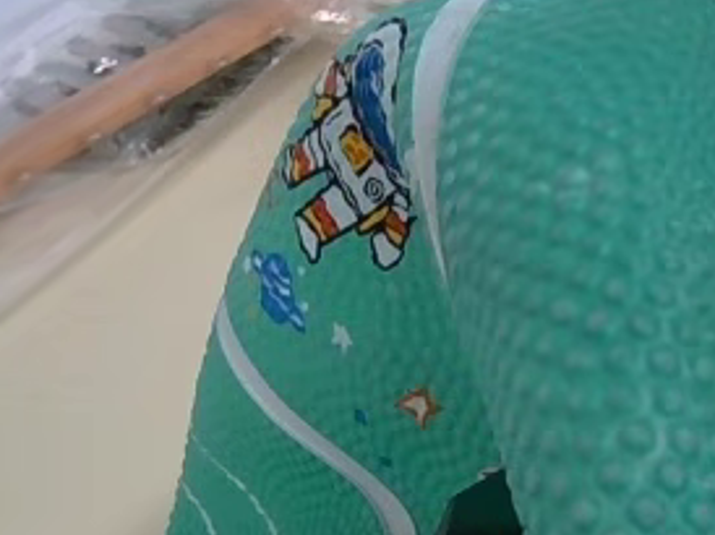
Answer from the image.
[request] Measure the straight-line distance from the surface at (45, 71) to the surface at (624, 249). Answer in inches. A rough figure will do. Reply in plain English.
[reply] Straight line: 19in.
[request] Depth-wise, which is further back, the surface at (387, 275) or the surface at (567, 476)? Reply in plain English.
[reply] The surface at (387, 275) is further.
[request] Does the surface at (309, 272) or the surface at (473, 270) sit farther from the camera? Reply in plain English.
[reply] The surface at (309, 272) is farther.
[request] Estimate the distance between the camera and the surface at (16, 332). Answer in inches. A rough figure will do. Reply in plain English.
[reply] Somewhere near 15in.
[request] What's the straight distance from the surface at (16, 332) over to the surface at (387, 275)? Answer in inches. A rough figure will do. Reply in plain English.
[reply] Best guess: 11in.
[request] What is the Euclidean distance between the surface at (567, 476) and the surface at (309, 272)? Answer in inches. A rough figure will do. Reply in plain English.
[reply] Around 3in, point to point.
